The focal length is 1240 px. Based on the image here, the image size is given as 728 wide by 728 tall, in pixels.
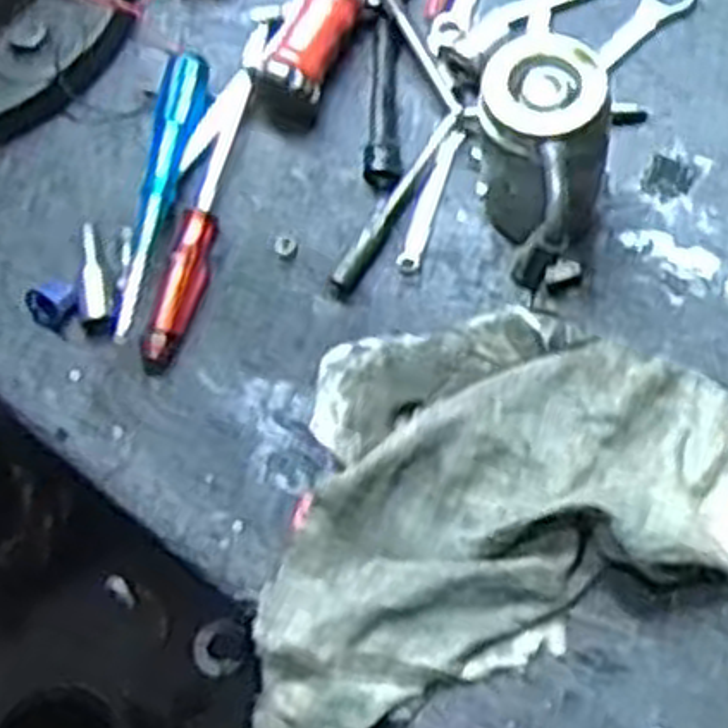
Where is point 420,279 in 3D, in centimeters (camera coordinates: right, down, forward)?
(3.5, -5.1, 75.9)

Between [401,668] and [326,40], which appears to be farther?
[326,40]

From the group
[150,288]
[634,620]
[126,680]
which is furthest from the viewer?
[126,680]

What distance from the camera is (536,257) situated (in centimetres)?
65.6

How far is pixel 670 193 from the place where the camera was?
746 mm

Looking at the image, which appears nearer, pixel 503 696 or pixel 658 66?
pixel 503 696

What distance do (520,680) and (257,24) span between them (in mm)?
447

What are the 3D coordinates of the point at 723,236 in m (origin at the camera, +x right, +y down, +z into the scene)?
(0.216, -0.075, 0.726)

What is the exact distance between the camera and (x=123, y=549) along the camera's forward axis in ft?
5.304

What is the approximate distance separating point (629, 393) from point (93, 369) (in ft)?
1.057

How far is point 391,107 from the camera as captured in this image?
0.799 metres

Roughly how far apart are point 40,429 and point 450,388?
9.79 inches

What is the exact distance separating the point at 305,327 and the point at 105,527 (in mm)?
917

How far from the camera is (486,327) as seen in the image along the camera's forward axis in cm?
72.0

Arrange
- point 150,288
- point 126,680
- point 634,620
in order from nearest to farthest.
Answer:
point 634,620, point 150,288, point 126,680

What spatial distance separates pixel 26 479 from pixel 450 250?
102.9 centimetres

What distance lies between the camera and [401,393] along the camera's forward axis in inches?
27.85

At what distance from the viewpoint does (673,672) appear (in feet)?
2.138

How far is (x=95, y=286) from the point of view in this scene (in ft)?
2.582

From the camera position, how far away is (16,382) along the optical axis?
78.9 centimetres

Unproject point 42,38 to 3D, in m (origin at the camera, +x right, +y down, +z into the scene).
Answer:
(-0.209, -0.214, 0.828)

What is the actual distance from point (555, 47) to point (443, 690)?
34.5 centimetres

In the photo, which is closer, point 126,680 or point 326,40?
point 326,40
